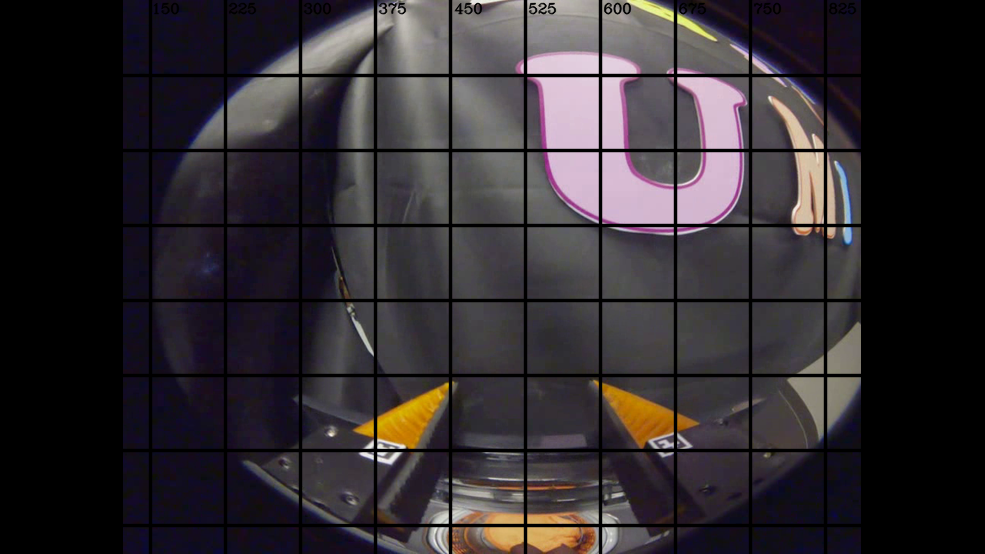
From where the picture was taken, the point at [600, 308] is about 33.4 cm away.
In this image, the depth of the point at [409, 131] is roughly 26.0 cm.
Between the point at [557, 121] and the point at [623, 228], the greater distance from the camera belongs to the point at [623, 228].
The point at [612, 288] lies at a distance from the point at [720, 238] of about 18.7 cm.
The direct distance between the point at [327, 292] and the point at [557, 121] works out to 38.0 cm.
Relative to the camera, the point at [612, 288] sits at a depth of 31.9 cm.
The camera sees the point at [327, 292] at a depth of 28.6 cm.
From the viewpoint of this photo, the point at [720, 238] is 23.6 cm away.
